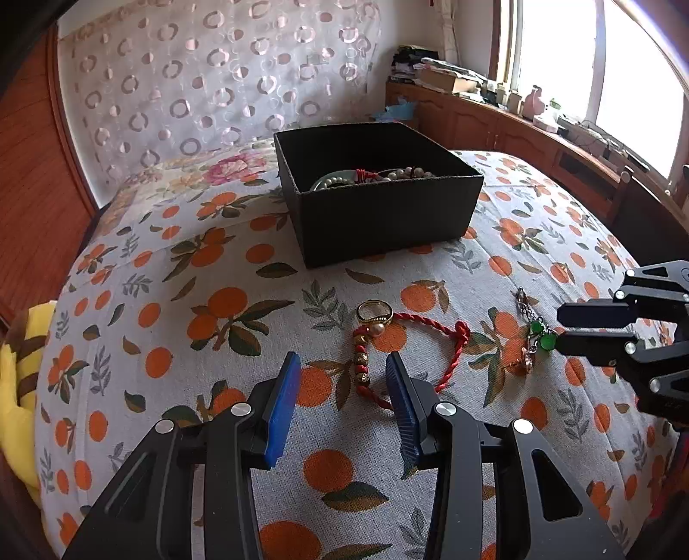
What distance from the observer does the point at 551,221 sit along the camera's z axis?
0.22 m

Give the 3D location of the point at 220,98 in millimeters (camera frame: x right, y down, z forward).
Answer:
(-859, -1352, 1321)

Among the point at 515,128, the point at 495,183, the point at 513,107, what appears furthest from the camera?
the point at 513,107

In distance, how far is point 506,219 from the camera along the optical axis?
21.6cm

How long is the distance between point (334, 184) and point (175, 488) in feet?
0.67

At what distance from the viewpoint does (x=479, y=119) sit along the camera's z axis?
44.47 inches

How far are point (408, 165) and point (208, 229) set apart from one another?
0.19 m

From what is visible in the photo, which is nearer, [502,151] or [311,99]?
[502,151]

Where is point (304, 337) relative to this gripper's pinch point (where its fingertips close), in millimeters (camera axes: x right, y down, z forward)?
(-21, -11, 9)

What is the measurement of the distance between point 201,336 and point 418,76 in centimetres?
214.5

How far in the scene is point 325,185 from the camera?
18.7cm

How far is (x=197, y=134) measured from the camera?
143.6 cm

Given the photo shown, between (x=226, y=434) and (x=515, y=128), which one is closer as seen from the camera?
(x=226, y=434)

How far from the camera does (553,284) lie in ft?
0.54

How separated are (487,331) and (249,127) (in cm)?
206.5

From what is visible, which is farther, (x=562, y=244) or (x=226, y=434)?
(x=562, y=244)

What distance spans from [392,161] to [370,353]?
0.20 m

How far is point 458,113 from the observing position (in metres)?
1.24

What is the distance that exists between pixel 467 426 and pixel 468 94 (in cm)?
185.6

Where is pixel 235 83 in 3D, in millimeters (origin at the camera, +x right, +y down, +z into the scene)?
(-750, -1446, 1288)

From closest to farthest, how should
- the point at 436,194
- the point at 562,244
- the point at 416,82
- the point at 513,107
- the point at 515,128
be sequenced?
the point at 436,194 < the point at 562,244 < the point at 515,128 < the point at 513,107 < the point at 416,82

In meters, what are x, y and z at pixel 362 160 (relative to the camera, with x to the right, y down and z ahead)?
(0.018, -0.130, 0.236)

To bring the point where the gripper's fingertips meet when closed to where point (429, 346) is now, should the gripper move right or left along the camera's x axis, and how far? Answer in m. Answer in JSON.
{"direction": "right", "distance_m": 0.046}

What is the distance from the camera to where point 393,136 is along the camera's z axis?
0.742 ft

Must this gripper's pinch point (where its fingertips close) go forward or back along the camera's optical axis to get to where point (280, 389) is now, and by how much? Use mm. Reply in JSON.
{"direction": "back", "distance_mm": 39}

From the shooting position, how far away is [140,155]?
130.1cm

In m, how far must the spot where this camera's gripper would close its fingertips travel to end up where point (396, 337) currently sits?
0.03
